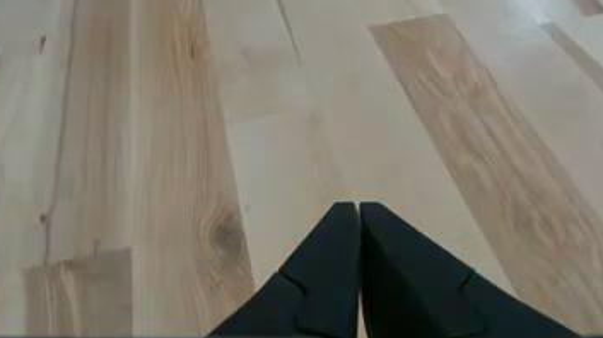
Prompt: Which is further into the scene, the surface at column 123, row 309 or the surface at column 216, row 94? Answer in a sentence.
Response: Of the pair the surface at column 123, row 309 and the surface at column 216, row 94, the one farther out is the surface at column 216, row 94.

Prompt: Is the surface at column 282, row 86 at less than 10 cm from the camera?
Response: nope

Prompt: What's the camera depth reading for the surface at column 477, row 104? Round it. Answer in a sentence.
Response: The range from the camera to the surface at column 477, row 104 is 26 cm.

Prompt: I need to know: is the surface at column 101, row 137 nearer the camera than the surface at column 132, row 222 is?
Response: nope

